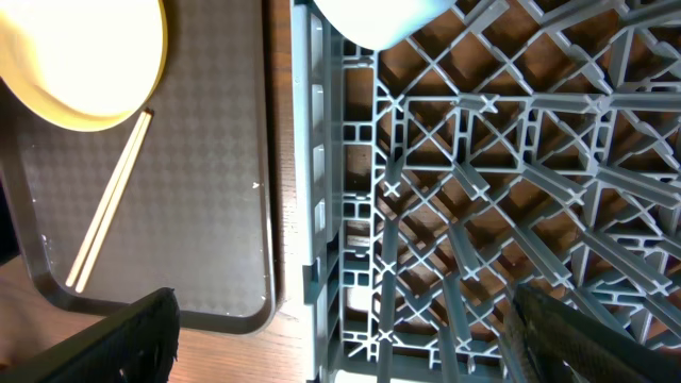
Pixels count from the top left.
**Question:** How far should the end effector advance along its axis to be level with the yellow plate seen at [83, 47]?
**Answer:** 27.2 cm ahead.

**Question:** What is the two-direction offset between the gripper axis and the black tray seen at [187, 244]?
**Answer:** The alignment correction needed for the black tray seen at [187, 244] in gripper coordinates is 15.9 cm to the left and 13.1 cm down.

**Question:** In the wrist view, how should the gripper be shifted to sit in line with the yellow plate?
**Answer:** Correction is 23.9 cm to the left and 6.0 cm up.

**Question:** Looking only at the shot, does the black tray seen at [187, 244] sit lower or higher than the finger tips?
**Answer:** The black tray seen at [187, 244] is higher in the shot.

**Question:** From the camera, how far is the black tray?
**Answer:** Looks like 36.2 cm.

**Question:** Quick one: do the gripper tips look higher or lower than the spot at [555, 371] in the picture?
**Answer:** The gripper tips are higher in the picture.

